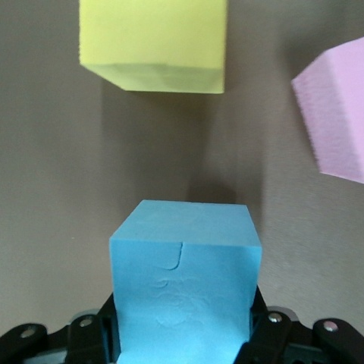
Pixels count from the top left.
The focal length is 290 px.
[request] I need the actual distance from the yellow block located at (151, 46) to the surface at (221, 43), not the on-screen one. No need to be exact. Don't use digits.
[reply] twenty-nine millimetres
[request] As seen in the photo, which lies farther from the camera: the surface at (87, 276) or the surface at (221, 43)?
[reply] the surface at (87, 276)
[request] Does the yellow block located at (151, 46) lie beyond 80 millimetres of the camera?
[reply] yes
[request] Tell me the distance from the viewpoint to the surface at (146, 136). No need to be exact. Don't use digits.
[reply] one hundred eighty-eight millimetres
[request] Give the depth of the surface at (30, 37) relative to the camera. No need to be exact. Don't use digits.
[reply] one hundred ninety-two millimetres
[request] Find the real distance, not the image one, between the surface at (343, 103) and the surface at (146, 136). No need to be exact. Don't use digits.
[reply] one hundred fifteen millimetres
